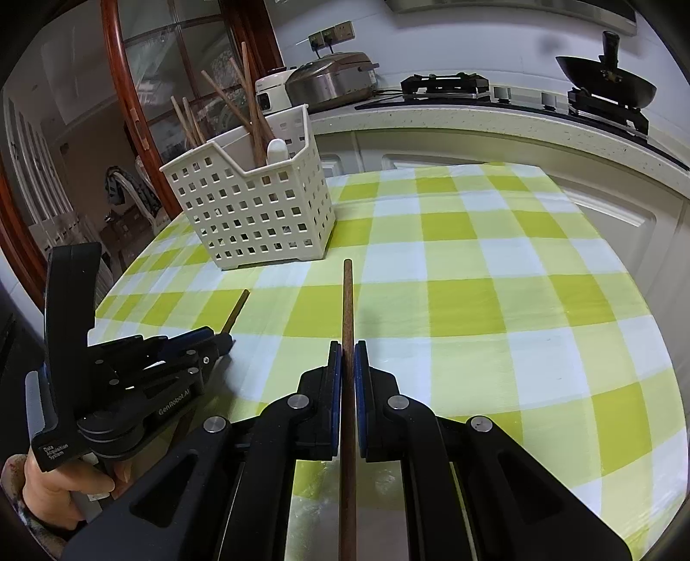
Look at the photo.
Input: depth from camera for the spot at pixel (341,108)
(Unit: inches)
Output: 27.8 inches.
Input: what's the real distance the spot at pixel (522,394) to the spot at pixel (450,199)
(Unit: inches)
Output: 10.1 inches.
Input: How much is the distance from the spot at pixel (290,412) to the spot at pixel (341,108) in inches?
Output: 34.2 inches.
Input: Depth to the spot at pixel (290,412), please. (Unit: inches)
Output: 2.9 inches.
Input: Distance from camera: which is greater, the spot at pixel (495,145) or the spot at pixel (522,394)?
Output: The spot at pixel (495,145).
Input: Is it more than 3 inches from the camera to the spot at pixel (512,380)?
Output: Yes.
